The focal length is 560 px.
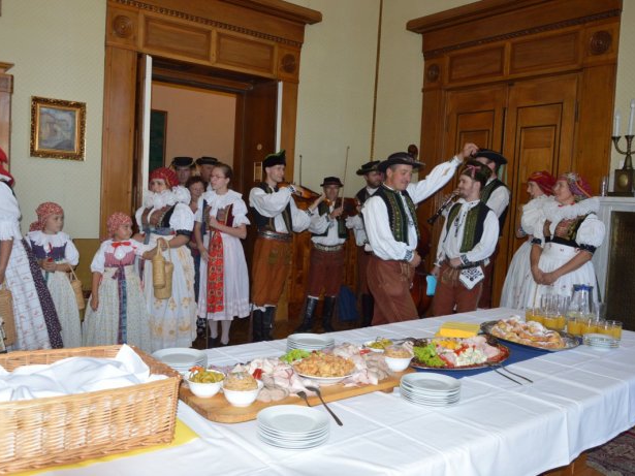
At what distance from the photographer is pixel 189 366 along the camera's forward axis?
1.80 metres

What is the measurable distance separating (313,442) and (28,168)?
14.8 ft

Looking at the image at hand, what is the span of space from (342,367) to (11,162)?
167 inches

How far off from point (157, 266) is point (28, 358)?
2782 mm

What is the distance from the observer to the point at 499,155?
5068 millimetres

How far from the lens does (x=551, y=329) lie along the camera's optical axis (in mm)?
2619

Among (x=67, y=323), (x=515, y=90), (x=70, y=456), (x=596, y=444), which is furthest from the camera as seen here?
(x=515, y=90)

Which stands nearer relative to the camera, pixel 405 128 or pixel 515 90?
pixel 515 90

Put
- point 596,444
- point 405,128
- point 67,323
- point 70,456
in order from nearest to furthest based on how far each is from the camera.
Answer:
point 70,456 < point 596,444 < point 67,323 < point 405,128

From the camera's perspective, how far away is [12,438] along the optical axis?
3.65 ft

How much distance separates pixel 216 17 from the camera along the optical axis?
19.2 feet

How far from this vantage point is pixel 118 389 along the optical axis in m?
1.20

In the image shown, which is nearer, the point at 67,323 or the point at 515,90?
the point at 67,323

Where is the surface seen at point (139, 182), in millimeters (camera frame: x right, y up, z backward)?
(-1750, 549, -5459)

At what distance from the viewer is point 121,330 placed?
14.0 ft

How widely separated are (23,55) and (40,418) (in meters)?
4.60

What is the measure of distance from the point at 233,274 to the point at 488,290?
2412mm

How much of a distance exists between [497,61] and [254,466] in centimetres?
583

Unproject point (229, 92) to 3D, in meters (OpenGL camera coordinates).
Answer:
(-1.06, 1.76, -6.73)

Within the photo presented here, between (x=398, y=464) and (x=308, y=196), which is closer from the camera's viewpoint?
(x=398, y=464)

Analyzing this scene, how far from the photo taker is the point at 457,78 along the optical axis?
6.50 metres

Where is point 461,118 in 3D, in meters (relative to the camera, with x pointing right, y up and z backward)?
(1.67, 1.39, -6.54)

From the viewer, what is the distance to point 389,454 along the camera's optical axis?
134 cm
